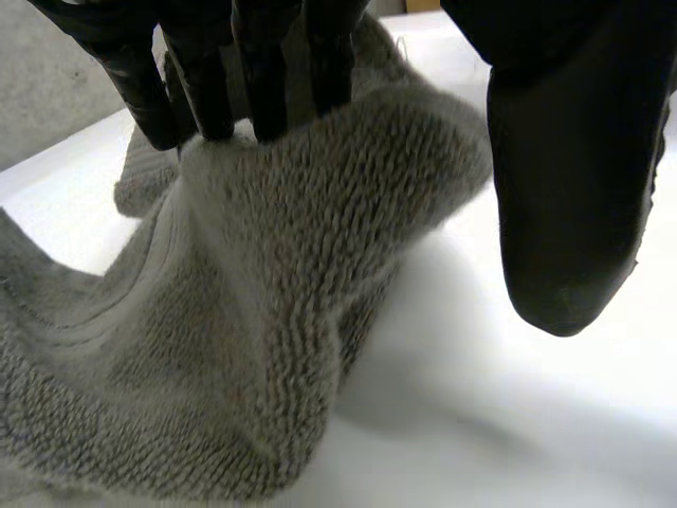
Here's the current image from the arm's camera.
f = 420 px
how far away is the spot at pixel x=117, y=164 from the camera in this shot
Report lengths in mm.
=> about 535 mm
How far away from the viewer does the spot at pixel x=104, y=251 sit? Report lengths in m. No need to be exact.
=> about 0.37 m
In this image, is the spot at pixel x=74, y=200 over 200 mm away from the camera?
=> yes
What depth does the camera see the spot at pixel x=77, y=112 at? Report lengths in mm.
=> about 700 mm
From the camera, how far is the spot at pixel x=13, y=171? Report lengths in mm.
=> about 624 mm
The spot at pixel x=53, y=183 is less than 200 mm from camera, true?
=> no
